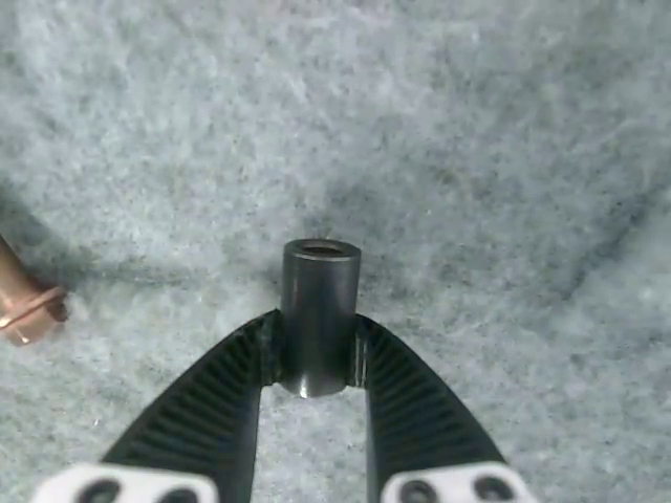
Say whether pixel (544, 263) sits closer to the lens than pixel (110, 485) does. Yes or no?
no
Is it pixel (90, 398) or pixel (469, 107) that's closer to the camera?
pixel (469, 107)
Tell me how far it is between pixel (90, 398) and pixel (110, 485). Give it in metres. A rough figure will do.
0.09
